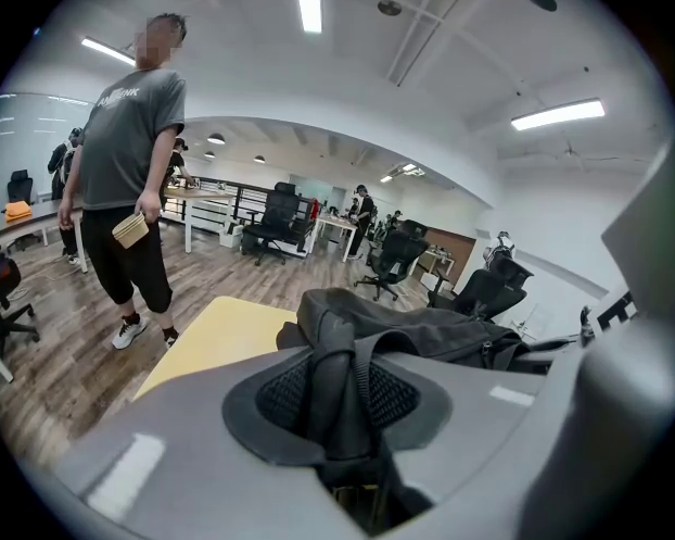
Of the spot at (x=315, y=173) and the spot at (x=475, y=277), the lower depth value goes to the spot at (x=475, y=277).
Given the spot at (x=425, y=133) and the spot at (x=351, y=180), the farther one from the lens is the spot at (x=351, y=180).
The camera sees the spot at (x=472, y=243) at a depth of 3.48 m.
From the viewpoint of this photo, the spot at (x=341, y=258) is 3.69 m away.
